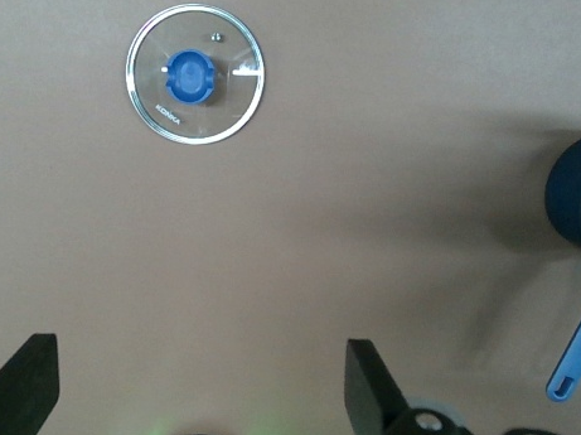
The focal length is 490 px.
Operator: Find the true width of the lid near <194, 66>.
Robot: Roughly 6.8 in.
